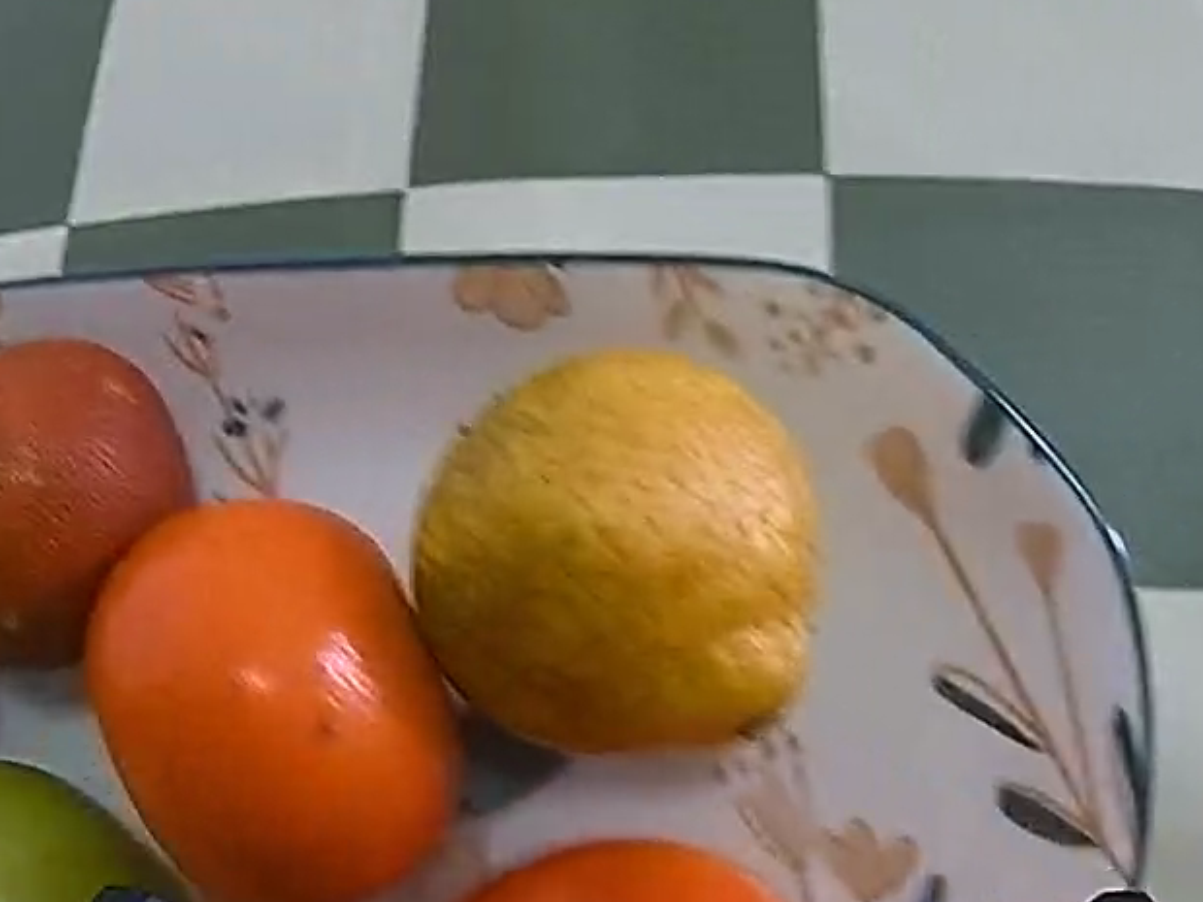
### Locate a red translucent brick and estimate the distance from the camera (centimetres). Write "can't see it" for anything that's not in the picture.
can't see it

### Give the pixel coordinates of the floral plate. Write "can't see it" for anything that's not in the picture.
(1015, 499)

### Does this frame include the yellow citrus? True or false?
true

